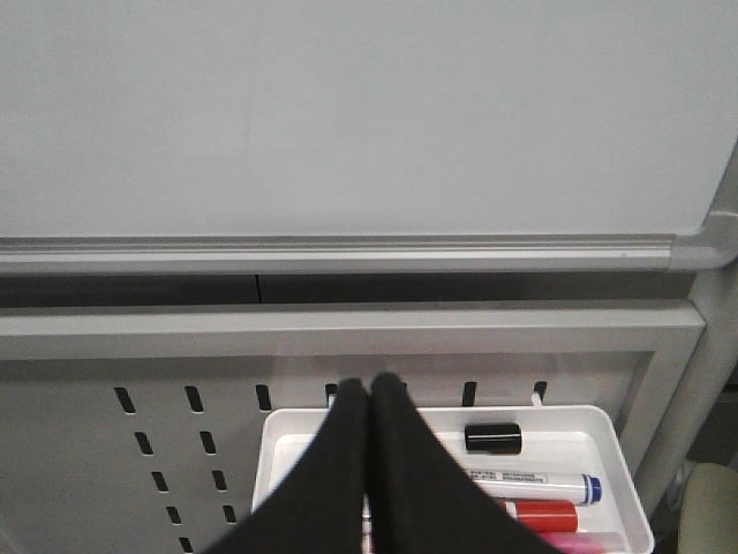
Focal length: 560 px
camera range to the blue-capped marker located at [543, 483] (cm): 36.1
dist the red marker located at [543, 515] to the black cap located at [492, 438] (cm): 5.4
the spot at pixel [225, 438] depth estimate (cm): 40.3
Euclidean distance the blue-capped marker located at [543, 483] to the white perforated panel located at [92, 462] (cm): 31.5
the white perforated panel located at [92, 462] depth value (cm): 41.2
